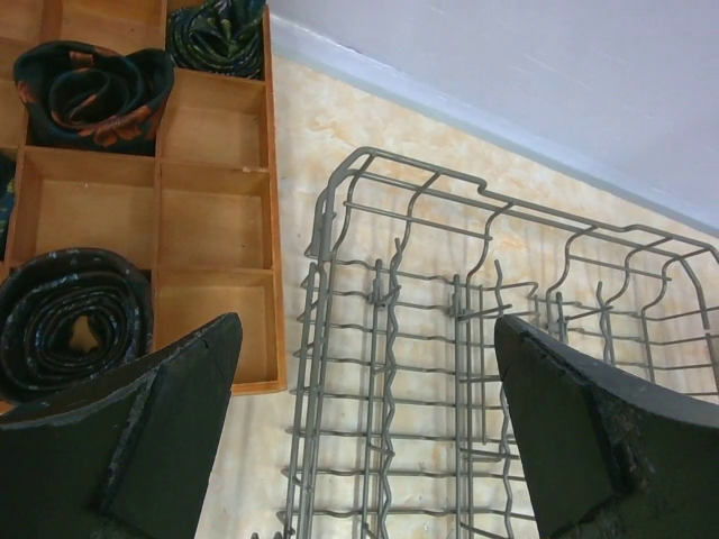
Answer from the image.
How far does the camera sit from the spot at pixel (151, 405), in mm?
94
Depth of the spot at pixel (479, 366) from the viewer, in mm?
420
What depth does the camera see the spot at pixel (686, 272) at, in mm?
572
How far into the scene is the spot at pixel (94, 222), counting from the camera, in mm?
336
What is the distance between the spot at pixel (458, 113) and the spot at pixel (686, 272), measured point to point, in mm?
370
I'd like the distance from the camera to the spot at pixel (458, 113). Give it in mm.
515
